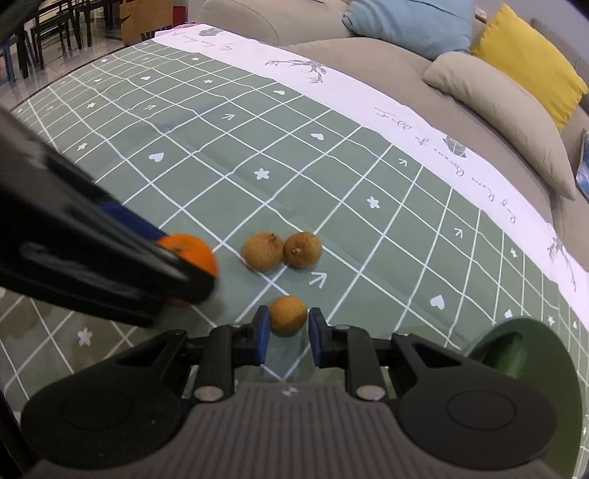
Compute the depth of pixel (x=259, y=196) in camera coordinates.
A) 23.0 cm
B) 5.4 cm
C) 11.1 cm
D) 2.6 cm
A
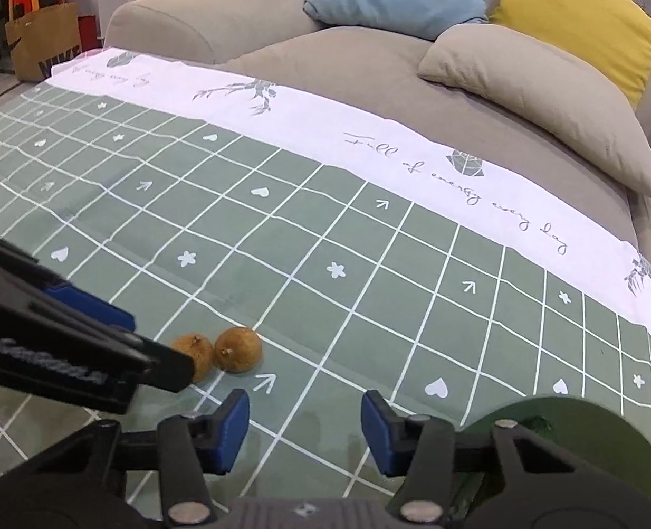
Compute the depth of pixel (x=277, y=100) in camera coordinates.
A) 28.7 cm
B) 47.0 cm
B
